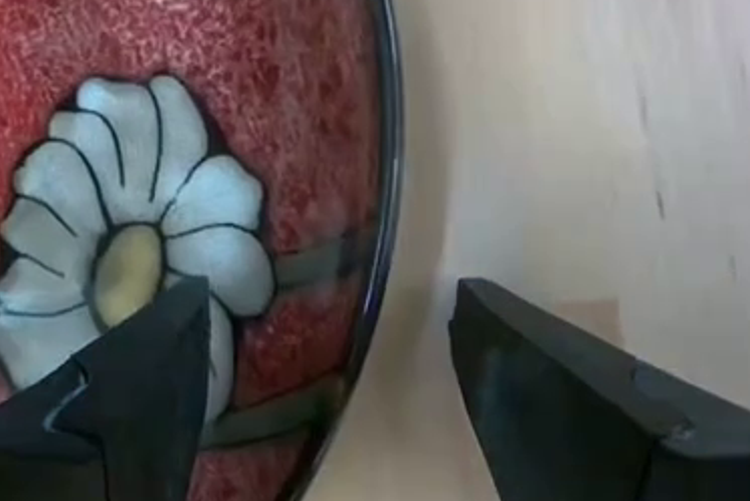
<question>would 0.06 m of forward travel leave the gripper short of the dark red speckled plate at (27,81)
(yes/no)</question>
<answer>no</answer>
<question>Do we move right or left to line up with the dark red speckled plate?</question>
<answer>left</answer>
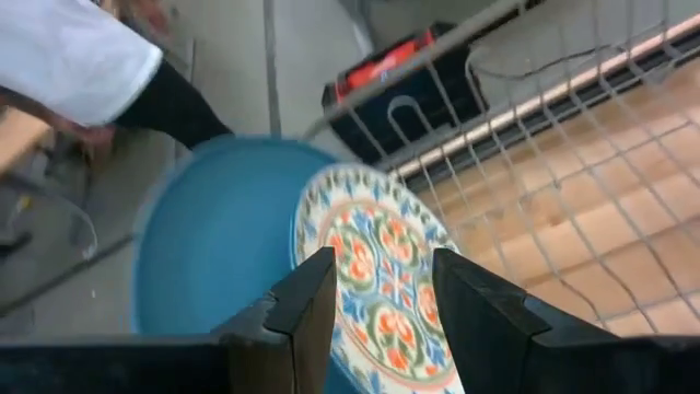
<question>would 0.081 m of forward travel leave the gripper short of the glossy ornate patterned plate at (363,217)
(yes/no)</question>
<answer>yes</answer>
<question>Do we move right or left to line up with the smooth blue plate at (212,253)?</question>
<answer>left</answer>
